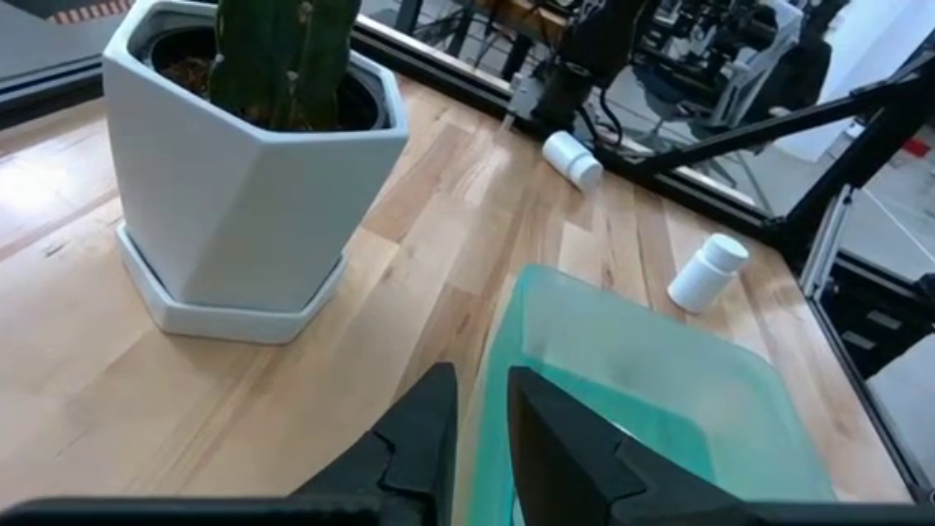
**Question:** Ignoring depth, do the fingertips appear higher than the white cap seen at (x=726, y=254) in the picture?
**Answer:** no

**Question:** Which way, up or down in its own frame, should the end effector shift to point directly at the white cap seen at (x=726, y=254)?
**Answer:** down

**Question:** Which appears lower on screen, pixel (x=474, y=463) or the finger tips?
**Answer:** pixel (x=474, y=463)

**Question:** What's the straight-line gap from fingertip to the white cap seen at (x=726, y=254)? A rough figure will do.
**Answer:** 0.44 meters

